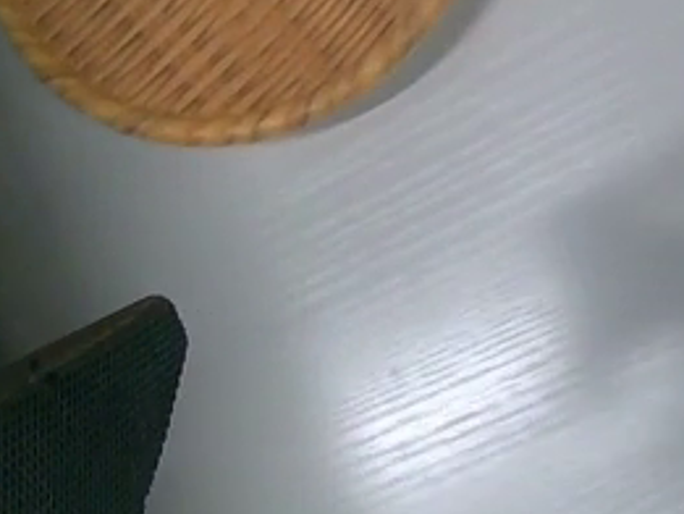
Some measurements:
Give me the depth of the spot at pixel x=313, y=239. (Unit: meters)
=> It's roughly 0.32 meters from the lens.
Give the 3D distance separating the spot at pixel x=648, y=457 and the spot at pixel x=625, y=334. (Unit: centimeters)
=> Around 3 centimeters.
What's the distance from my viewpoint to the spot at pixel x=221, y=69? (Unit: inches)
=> The camera is 12 inches from the spot at pixel x=221, y=69.
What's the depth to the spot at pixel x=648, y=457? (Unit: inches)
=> The camera is 11 inches from the spot at pixel x=648, y=457.
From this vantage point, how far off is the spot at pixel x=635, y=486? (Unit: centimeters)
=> Depth: 28 centimeters.
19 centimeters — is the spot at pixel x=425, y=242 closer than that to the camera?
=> No.
